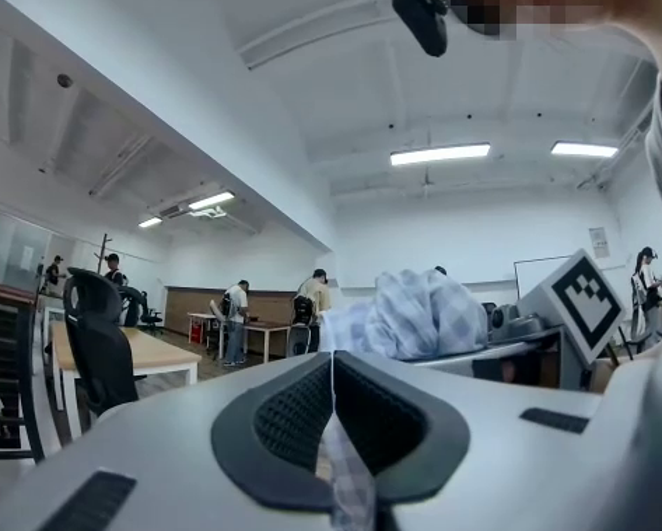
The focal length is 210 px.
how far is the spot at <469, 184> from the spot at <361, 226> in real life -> 194.0 centimeters.
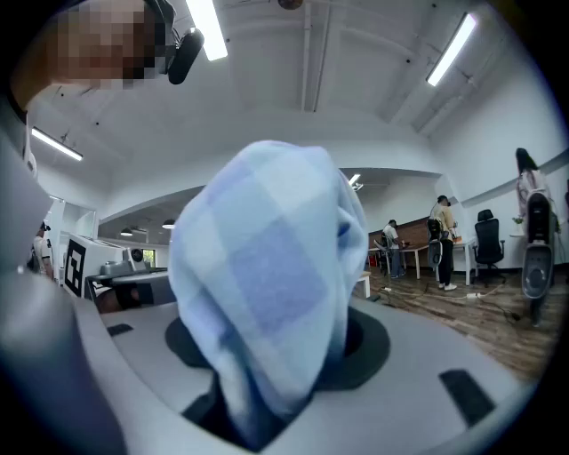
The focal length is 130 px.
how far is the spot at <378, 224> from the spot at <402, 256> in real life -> 152.2 centimeters.
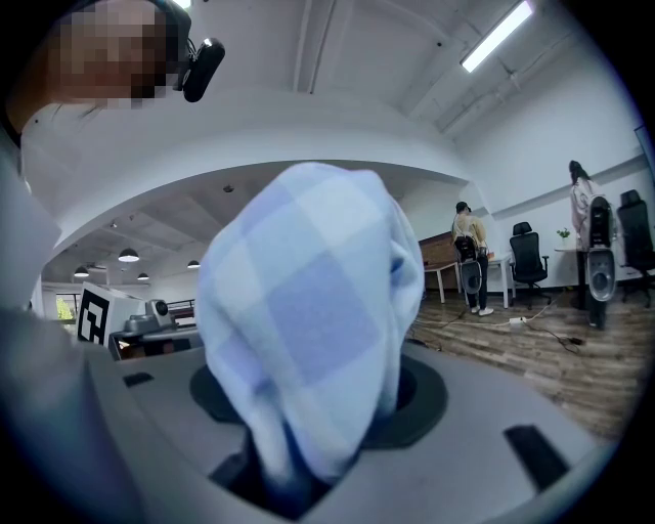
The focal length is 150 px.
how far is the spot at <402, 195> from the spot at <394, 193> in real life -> 23.8 centimeters.
